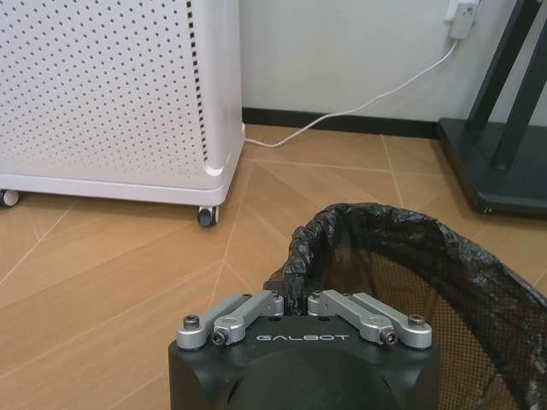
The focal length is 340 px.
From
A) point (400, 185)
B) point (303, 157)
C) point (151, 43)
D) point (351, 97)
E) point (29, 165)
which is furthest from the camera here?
point (351, 97)

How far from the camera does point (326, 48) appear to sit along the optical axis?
3.277 feet

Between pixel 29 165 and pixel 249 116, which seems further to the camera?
pixel 249 116

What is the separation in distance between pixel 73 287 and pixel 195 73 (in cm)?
44.9

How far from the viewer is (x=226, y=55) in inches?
25.02

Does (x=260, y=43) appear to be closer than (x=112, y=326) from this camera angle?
No

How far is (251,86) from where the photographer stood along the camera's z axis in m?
1.100

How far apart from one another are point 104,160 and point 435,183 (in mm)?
826

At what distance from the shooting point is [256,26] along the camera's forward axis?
98.3cm

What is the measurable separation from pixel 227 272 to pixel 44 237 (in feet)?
1.353

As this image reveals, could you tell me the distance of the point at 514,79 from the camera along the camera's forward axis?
3.238ft

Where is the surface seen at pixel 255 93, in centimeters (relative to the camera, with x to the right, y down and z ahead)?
(-6.4, -38.5, 111.4)

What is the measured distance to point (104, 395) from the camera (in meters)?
0.478

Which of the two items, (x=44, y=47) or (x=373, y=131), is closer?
(x=44, y=47)

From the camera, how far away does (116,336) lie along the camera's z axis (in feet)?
1.799

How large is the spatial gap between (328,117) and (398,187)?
36.8 cm

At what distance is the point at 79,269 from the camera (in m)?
0.654

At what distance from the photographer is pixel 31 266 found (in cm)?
65.7

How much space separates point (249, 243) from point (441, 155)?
0.704 metres

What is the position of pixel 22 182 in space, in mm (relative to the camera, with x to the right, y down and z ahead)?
(-555, -60, 730)

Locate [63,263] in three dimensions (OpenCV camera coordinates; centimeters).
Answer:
(-42.2, 10.8, 66.4)

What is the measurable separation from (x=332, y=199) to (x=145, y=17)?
55.4cm

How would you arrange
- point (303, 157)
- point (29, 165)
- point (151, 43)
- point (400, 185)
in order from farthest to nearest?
point (303, 157) → point (400, 185) → point (29, 165) → point (151, 43)
